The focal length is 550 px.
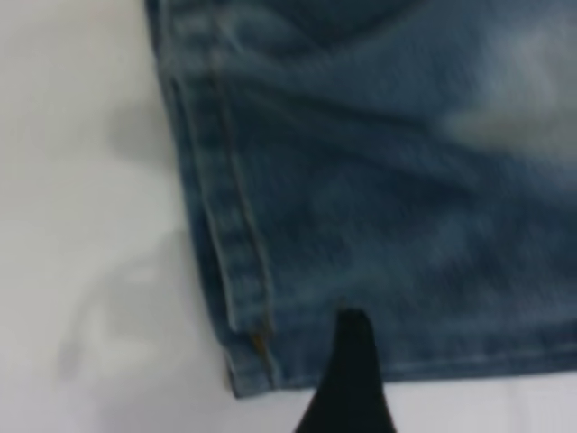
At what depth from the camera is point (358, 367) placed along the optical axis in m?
0.099

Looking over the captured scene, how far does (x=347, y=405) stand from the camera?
0.287ft

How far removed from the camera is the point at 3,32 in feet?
0.997

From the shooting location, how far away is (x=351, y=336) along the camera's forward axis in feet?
0.366
